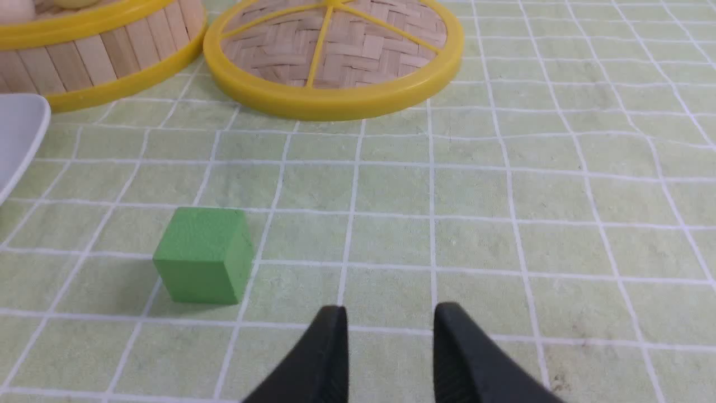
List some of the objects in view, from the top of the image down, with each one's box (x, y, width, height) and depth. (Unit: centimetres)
yellow woven basket lid: [204, 0, 260, 120]; 38.1 cm
yellow woven basket: [0, 0, 207, 112]; 37.2 cm
white plate: [0, 94, 50, 110]; 34.3 cm
green cube: [153, 208, 100, 96]; 23.7 cm

